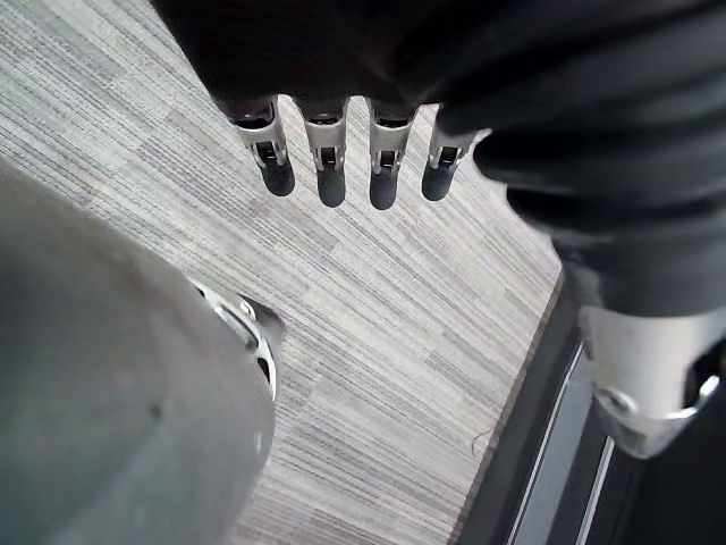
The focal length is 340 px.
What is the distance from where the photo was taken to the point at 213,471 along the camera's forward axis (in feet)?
0.455

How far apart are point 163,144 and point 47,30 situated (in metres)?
0.197

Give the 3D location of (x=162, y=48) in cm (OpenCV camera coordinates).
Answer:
(-31.1, -34.5, 50.9)

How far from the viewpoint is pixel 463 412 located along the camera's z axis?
745mm

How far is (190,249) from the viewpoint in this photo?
0.526 metres

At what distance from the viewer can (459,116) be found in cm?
7.2

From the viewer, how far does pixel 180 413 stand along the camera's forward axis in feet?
0.405

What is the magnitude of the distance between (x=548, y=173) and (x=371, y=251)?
0.603 meters

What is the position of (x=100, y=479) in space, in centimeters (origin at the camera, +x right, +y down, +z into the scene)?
(-7.2, 5.2, 9.1)

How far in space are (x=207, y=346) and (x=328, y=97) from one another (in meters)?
0.124

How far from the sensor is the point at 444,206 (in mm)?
748

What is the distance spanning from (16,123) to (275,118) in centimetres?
55.6

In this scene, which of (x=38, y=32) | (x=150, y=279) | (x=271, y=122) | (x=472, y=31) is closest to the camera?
(x=472, y=31)

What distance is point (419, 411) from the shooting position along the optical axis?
27.41 inches

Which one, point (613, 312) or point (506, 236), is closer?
point (613, 312)

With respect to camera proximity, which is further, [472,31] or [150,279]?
[150,279]

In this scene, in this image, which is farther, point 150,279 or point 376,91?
point 150,279

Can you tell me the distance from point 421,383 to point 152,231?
21.37 inches

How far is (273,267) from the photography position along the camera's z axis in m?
0.583

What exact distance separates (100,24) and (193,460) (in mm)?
636

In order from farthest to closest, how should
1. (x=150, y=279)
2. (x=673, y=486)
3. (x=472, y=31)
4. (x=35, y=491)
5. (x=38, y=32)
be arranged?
(x=673, y=486) > (x=38, y=32) > (x=150, y=279) > (x=35, y=491) > (x=472, y=31)

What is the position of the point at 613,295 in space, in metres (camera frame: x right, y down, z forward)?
(0.054, 0.003, 0.078)

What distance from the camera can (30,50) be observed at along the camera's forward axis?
0.444 m
